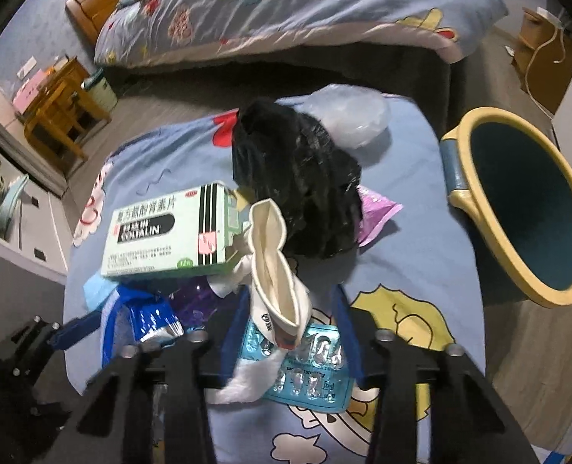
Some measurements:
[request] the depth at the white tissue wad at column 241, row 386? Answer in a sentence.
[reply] I'd estimate 14.0 centimeters.
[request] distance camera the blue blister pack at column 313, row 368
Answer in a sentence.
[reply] I'd estimate 14.9 centimeters.
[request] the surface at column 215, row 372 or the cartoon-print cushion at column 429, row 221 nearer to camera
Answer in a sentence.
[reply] It looks like the surface at column 215, row 372 is nearer.
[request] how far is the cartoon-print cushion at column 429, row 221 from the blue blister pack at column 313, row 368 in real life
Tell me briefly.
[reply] Just about 15.6 centimeters.
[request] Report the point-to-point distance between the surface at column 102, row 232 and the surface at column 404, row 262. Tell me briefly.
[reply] Estimated: 37.0 centimeters.
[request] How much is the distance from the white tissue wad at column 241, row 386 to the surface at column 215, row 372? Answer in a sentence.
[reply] That's roughly 10.2 centimeters.
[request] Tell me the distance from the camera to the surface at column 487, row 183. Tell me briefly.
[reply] Roughly 29.0 centimeters.
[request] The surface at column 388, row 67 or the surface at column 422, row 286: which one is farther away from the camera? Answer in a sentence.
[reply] I'd go with the surface at column 388, row 67.
